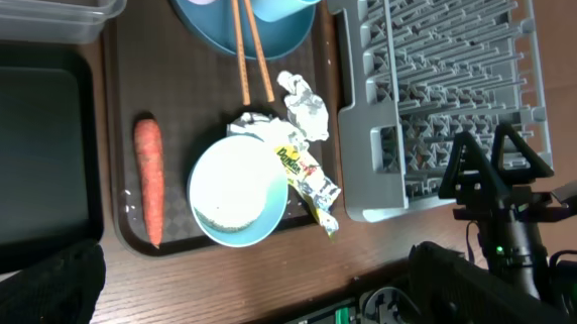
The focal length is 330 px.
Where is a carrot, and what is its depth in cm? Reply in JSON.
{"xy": [147, 130], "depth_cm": 33.0}
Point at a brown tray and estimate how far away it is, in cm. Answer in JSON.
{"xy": [171, 78], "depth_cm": 37.4}
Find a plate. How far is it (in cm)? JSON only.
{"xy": [208, 20], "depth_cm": 39.8}
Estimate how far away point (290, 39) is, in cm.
41.8
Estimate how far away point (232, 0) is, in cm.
38.0
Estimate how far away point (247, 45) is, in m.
0.409
